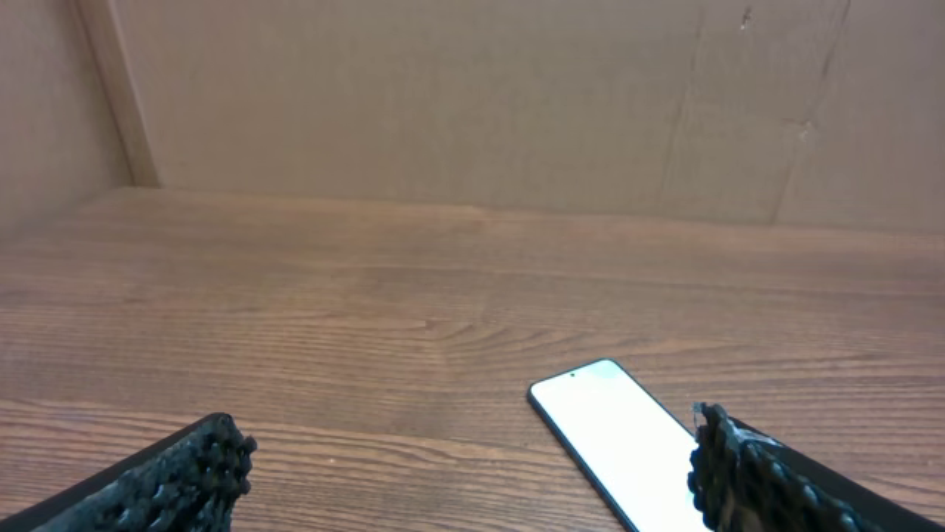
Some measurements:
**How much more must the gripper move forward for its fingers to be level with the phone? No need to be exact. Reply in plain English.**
150 millimetres along the approach axis.

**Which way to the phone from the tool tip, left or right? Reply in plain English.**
Right, no doubt.

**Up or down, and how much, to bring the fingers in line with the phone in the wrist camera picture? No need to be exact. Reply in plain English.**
160 millimetres down.

